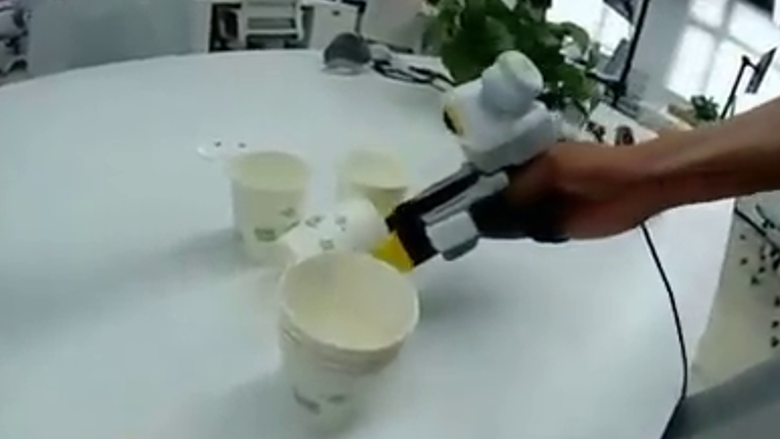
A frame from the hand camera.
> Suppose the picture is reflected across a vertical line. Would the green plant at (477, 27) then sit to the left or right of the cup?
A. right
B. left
B
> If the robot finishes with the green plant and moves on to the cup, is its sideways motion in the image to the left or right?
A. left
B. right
A
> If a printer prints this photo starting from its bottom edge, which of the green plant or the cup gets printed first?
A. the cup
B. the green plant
A
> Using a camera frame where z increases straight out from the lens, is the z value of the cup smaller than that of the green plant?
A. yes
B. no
A
